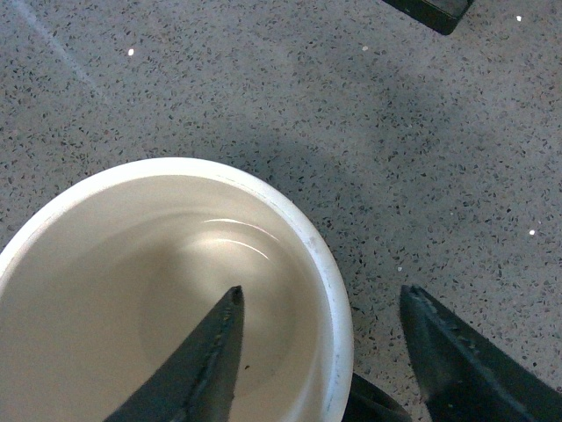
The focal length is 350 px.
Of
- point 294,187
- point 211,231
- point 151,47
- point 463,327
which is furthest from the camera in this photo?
point 151,47

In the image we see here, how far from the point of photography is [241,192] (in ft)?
0.328

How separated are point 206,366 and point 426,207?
0.514ft

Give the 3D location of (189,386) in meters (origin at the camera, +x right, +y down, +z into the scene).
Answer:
(-0.017, 0.031, 0.064)

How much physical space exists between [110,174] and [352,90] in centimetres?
15.5

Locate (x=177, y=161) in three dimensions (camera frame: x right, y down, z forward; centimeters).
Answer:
(-2.9, -1.5, 9.8)

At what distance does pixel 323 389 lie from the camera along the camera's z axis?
0.089 metres

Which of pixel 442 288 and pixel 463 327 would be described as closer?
pixel 463 327

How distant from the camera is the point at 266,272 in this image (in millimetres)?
178

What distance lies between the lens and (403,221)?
18.8 cm

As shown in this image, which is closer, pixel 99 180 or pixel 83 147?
pixel 99 180

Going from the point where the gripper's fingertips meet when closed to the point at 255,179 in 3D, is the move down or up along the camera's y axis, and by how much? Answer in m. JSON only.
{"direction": "up", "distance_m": 0.032}

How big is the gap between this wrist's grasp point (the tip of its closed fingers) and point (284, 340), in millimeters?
80

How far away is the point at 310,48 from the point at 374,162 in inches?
3.23

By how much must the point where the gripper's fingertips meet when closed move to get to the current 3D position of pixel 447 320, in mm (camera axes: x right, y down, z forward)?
(31, 2, -19)

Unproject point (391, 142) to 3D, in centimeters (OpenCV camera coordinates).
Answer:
(6.3, -4.1, 20.0)

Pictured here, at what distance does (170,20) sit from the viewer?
0.217 m

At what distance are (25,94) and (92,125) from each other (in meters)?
0.047

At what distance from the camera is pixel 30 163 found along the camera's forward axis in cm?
19.2

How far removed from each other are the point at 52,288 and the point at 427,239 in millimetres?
168

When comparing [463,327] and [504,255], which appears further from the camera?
[504,255]

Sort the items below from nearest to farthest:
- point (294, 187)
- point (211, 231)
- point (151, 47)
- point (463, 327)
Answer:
point (463, 327)
point (211, 231)
point (294, 187)
point (151, 47)

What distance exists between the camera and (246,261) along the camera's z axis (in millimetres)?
176

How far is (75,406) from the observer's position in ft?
0.358

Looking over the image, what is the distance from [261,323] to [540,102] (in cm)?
20.9

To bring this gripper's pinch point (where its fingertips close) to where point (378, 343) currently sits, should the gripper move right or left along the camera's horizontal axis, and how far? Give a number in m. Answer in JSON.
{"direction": "right", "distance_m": 0.040}

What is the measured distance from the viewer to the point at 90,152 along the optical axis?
0.194 metres
